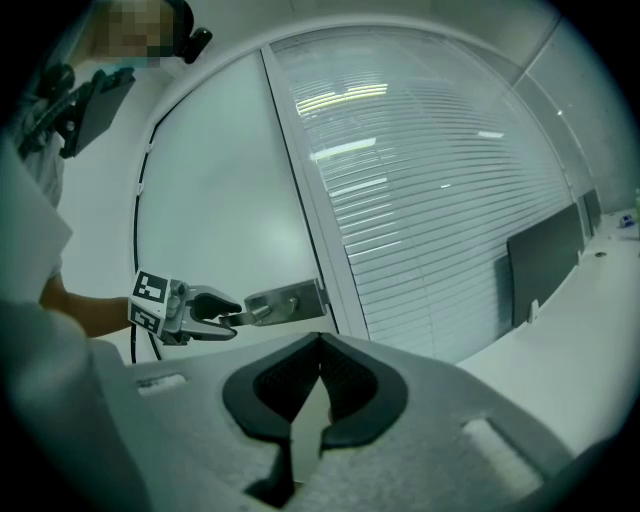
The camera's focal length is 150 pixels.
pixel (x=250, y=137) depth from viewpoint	35.5 cm
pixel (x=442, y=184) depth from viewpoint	27.7 cm
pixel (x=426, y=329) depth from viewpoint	27.6 cm
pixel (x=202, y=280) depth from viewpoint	36.6 cm
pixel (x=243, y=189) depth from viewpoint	35.2 cm
